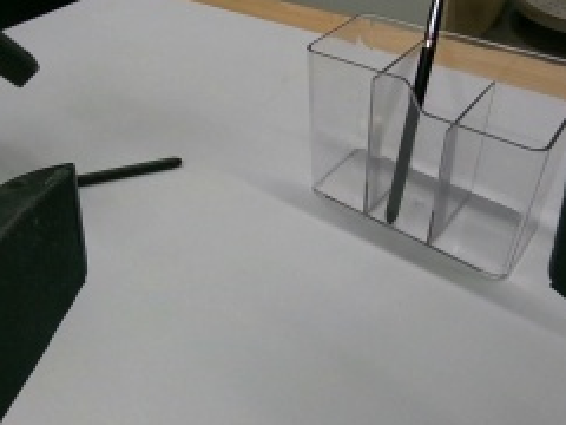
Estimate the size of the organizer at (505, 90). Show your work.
Real size ≈ 12.6 cm
Opposite edges: (309, 92), (545, 174)
Apparent size = √((545 − 309)² + (174 − 92)²) = 250 px
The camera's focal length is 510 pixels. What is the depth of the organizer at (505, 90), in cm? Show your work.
Depth = focal length × real size ÷ apparent size = 510 × 12.6 ÷ 250 = 25.7 cm
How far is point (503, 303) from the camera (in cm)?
25.5
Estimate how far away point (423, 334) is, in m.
0.24
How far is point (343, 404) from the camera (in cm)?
21.9
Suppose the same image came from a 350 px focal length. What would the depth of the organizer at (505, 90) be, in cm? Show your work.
Depth = focal length × real size ÷ apparent size = 350 × 12.6 ÷ 250 = 17.6 cm
